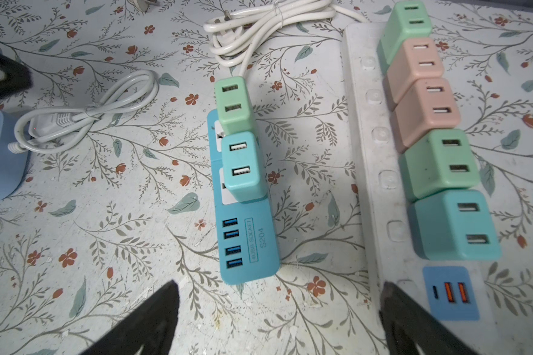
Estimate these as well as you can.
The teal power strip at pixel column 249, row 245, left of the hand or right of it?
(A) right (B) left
B
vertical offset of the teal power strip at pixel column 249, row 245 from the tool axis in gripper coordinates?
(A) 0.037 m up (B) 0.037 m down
B
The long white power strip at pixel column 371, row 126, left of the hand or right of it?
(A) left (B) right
B
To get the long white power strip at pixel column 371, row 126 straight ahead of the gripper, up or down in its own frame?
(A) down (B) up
B
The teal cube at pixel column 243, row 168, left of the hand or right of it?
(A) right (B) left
B
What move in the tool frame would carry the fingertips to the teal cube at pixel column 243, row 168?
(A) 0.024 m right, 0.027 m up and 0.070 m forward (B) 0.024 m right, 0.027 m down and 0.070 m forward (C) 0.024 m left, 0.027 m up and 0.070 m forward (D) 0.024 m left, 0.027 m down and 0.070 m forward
C
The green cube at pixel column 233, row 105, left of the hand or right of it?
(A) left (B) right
A
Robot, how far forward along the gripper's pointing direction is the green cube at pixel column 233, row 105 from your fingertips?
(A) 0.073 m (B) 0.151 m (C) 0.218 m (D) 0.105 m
D
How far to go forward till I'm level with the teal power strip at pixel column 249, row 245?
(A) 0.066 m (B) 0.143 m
A
